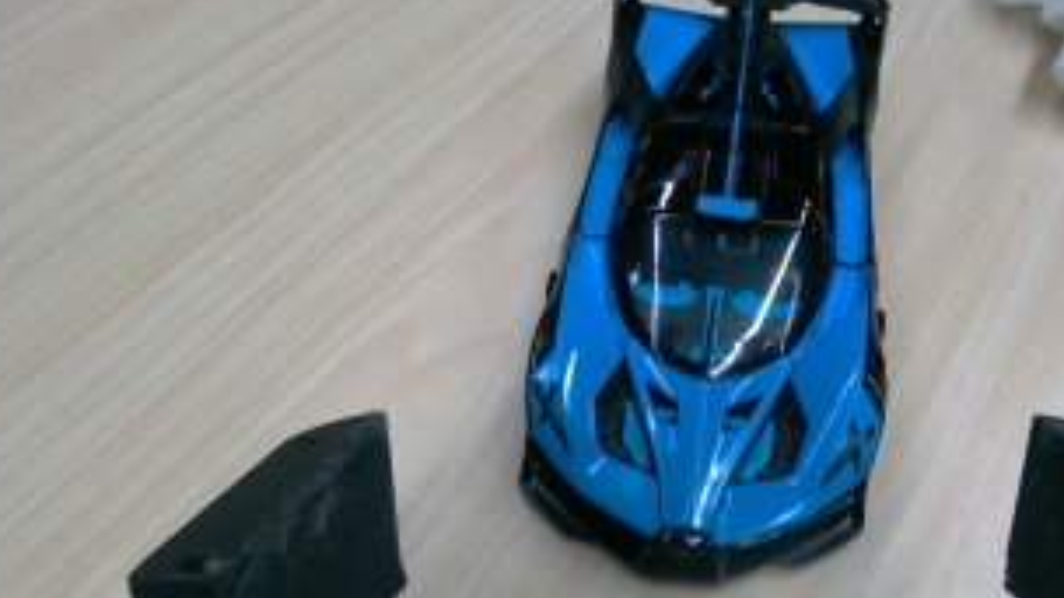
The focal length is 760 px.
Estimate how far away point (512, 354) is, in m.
0.172
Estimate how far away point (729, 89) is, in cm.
17.2
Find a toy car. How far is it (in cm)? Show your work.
Position in the image: (705, 393)
Edge pixels: (552, 279), (874, 282)
Span in pixels = sqrt((874 - 552)^2 + (282 - 279)^2) = 322 px
True span: about 6.5 cm
Distance from the camera = focal length * true span / span in pixels = 760 * 6.5 / 322 = 15.3 cm
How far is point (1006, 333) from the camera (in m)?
0.175
